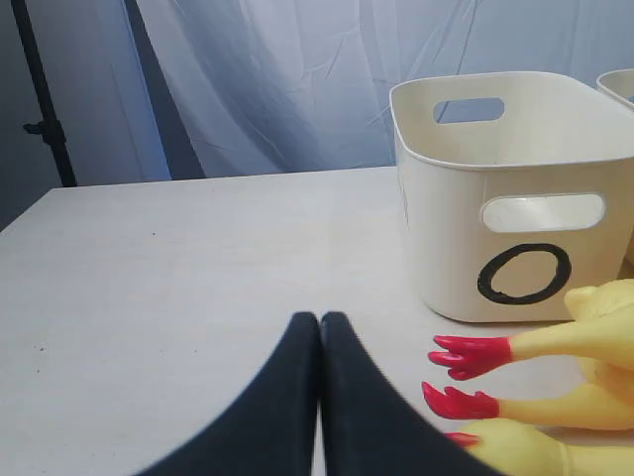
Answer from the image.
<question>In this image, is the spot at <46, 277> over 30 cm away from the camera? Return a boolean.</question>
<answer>true</answer>
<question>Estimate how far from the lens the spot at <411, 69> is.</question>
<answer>approx. 77.4 cm</answer>
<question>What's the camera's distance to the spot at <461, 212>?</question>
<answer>approx. 34.9 cm</answer>
